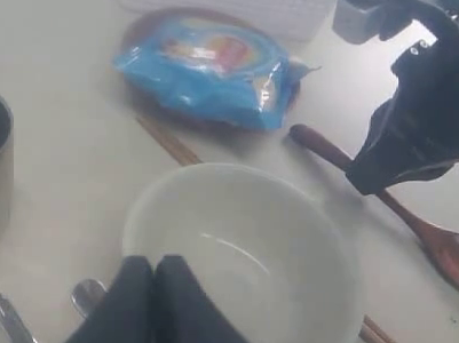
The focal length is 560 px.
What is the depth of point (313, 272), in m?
0.340
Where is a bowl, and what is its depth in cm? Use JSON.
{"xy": [266, 254], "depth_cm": 36.3}
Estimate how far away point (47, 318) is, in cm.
32.6
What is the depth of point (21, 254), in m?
0.352
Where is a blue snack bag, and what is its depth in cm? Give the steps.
Position in the image: (207, 69)
Edges: (125, 51), (290, 88)
Size in pixels = √((290 - 125)² + (88 - 51)²) = 169 px
Physical size ≈ 13.2 cm
Distance = focal length · physical size / size in pixels = 560 · 13.2 / 169 = 43.7 cm
